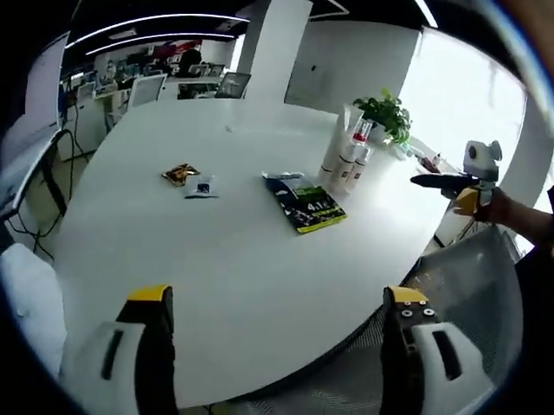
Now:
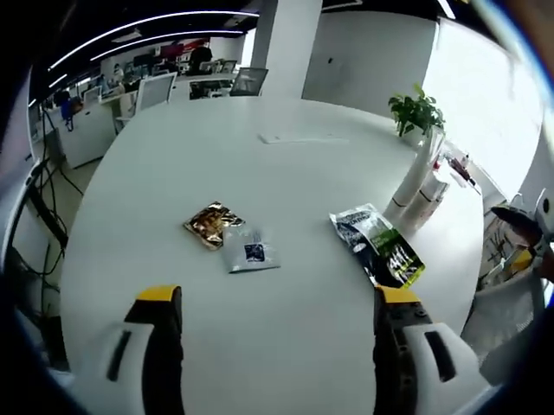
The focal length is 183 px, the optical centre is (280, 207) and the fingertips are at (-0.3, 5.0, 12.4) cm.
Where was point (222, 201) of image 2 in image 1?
[189, 163]
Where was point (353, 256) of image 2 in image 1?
[274, 197]
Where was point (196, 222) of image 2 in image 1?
[170, 173]
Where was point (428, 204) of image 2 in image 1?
[347, 165]
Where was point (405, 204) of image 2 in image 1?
[330, 169]
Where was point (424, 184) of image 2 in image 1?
[342, 149]
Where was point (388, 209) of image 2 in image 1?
[318, 175]
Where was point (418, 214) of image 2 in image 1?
[339, 175]
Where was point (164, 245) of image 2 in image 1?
[146, 185]
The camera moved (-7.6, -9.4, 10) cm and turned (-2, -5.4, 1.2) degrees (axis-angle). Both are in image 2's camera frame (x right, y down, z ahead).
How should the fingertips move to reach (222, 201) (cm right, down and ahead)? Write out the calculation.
Same point in image 1: (189, 163)
Lens distortion: too large to triangulate
Estimated depth ≈ 26.2 cm
Right of the camera ≈ -8.6 cm
Down from the camera ≈ -0.9 cm
From the fingertips = (right, down, depth) − fingertips = (-8.6, -0.9, 26.2) − (-0.3, 5.0, 12.4) = (-8.3, -5.9, 13.8) cm
Would the fingertips close on that exact spot? no
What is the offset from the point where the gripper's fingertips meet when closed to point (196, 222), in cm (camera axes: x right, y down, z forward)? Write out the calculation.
Same point in image 1: (170, 173)
Lens distortion: too large to triangulate
Estimated depth ≈ 22.5 cm
Right of the camera ≈ -11.1 cm
Down from the camera ≈ 2.0 cm
From the fingertips = (right, down, depth) − fingertips = (-11.1, 2.0, 22.5) − (-0.3, 5.0, 12.4) = (-10.8, -3.0, 10.1) cm
Would the fingertips close on that exact spot? no
